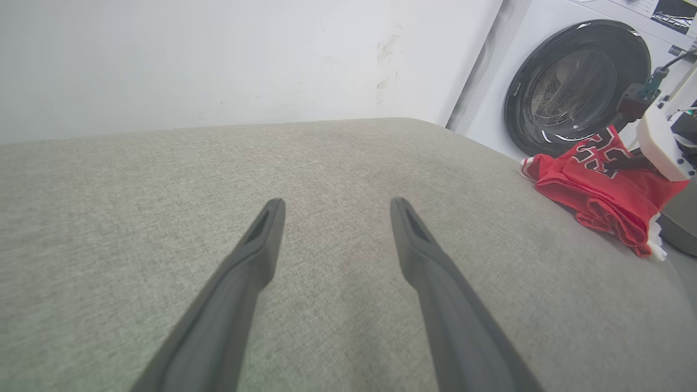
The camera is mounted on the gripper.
est. distance the dark round door at [576, 87] to the point at [359, 99] (cm) = 67.0
3D dist the point at [420, 71] to the point at [180, 276] (cm) = 87.3
depth at the dark round door at [576, 87] (cm) = 79.4
